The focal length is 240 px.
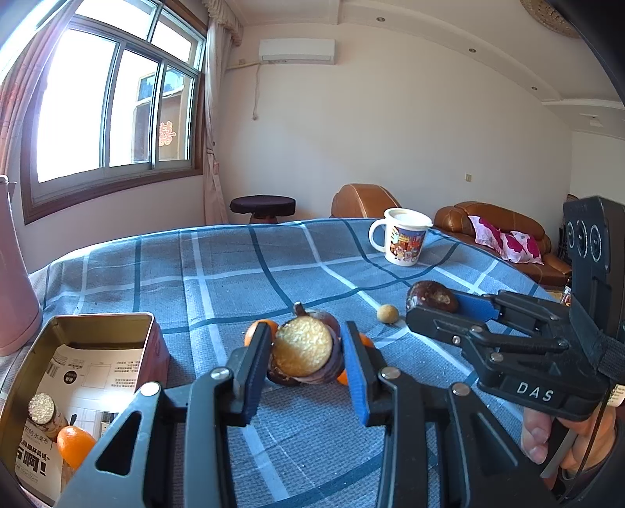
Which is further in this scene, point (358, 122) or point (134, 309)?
point (358, 122)

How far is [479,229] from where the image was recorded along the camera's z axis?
185.5cm

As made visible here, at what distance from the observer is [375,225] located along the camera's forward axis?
46.5 centimetres

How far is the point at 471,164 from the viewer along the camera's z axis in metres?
2.139

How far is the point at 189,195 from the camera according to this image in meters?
1.908

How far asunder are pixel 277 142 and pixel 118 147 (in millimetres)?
1586

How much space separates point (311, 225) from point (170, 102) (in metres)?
2.024

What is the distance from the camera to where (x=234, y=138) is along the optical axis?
218.8cm

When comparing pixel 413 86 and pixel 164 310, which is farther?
pixel 413 86

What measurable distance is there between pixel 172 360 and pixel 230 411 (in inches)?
6.96

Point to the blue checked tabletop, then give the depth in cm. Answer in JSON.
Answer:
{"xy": [234, 281], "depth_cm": 34.1}

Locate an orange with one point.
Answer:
(74, 446)

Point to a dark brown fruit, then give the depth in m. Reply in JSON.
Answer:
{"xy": [303, 348], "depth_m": 0.113}

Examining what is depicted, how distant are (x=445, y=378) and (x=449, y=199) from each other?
279.1cm

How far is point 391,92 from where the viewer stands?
190.9 cm

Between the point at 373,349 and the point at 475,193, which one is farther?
the point at 475,193

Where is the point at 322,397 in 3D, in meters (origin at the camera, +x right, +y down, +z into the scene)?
(0.014, 0.109, 0.180)

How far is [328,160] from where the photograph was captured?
227.2cm

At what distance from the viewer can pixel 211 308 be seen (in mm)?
275

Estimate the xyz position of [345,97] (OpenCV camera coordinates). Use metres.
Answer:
(0.403, -1.739, 1.980)

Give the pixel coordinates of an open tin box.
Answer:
(98, 324)
